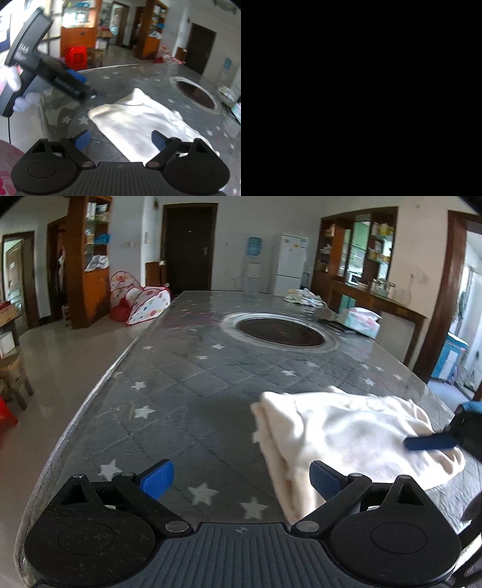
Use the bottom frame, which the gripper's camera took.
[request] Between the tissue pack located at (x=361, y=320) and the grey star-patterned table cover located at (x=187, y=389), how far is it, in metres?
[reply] Somewhere around 0.608 metres.
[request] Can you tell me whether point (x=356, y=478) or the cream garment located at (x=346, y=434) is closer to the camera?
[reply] point (x=356, y=478)
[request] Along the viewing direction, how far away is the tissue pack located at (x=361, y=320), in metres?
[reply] That's 0.608 metres.
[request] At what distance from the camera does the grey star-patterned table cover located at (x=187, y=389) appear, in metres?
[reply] I'd say 0.298 metres.
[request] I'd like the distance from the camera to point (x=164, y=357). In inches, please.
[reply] Looks like 14.7 inches.
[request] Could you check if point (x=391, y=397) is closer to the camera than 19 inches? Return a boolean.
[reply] true
